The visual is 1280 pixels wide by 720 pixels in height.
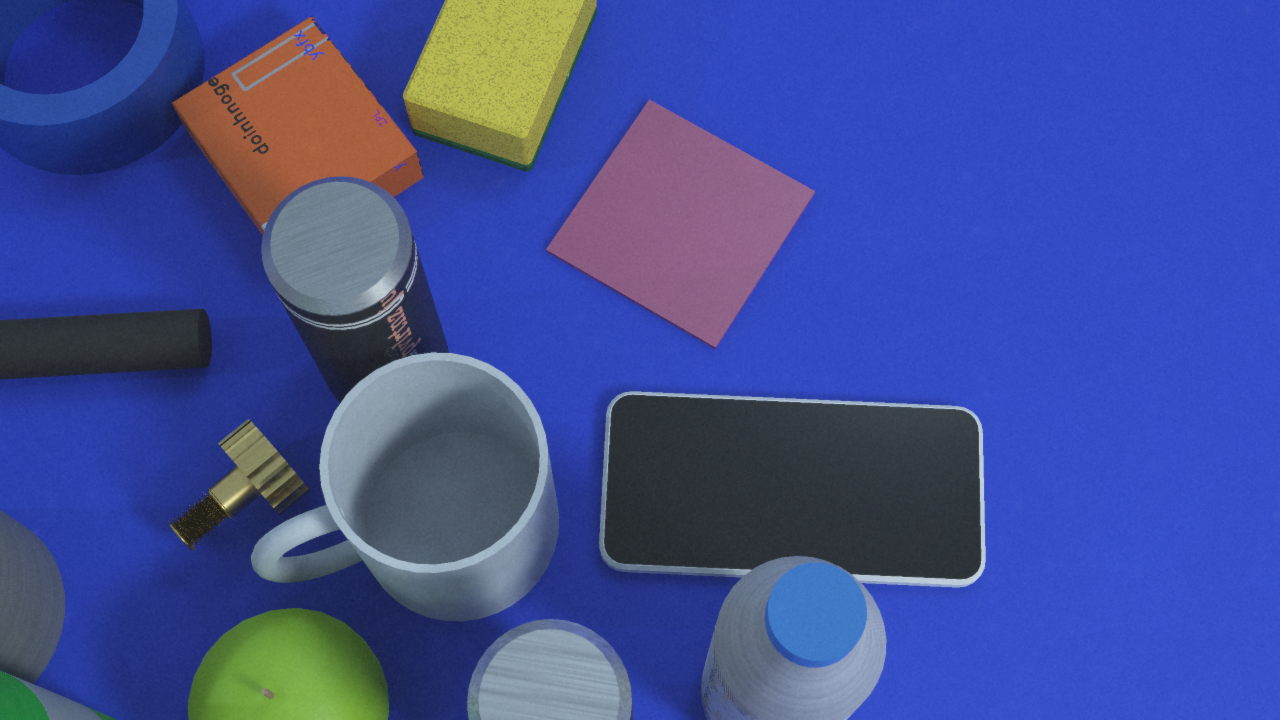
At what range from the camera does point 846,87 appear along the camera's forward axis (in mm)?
753

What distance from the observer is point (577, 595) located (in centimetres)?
67.7

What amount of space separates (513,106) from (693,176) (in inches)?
3.39

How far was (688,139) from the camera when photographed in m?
0.74

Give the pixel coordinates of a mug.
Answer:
(430,490)

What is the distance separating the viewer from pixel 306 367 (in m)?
0.71

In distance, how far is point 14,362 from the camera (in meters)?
0.69

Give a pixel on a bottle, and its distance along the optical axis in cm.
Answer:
[794, 645], 49.8 cm

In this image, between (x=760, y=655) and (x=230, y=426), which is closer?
(x=760, y=655)

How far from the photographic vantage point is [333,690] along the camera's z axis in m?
0.60

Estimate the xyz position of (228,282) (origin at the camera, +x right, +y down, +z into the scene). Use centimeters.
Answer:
(-17.8, -3.4, 72.1)

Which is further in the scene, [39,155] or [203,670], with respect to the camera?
[39,155]

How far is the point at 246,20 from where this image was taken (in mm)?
763

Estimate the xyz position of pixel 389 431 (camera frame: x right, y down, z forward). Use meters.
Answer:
(-0.099, 0.028, 0.661)

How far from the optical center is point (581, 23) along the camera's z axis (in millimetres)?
738

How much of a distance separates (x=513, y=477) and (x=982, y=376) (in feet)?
0.67

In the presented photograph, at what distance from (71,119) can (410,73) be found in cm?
14.9

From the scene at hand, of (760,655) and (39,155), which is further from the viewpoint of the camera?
(39,155)

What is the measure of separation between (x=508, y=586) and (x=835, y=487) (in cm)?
14.2
